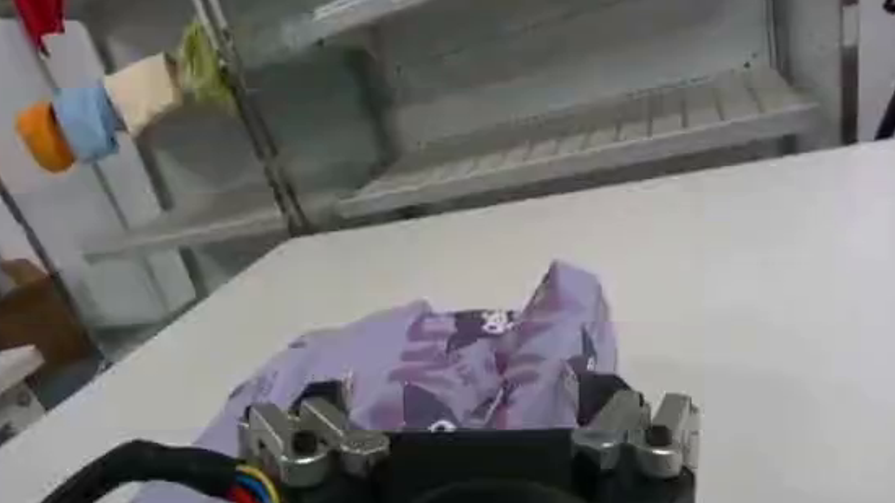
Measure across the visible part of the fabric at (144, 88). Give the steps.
Physical size: about 14.1 cm
Endpoints: (132, 64), (159, 118)
Apparent size = sqrt((159 - 132)^2 + (118 - 64)^2) = 60 px
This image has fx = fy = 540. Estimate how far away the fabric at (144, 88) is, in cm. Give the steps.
Depth = focal length * physical size / apparent size = 540 * 14.1 / 60 = 126.9 cm
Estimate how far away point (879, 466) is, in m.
0.211
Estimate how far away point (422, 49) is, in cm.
135.1
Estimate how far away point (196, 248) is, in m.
1.930
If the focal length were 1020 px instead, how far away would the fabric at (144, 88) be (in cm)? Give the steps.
Depth = focal length * physical size / apparent size = 1020 * 14.1 / 60 = 239.7 cm
